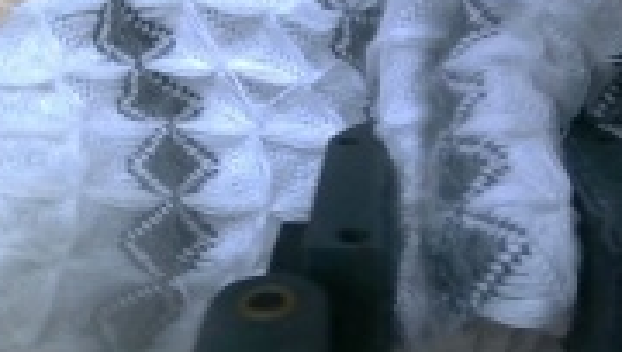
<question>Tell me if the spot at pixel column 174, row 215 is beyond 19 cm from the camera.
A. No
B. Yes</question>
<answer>A</answer>
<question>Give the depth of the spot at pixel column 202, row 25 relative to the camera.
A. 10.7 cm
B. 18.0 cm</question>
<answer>A</answer>
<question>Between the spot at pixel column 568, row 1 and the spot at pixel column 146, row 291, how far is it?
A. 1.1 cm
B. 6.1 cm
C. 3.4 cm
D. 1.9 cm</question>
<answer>B</answer>
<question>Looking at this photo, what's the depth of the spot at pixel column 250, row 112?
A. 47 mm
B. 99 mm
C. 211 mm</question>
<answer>B</answer>
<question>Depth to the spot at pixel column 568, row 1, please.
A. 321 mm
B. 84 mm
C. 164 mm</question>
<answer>B</answer>
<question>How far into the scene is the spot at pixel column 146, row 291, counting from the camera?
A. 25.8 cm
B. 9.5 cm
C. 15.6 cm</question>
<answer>B</answer>
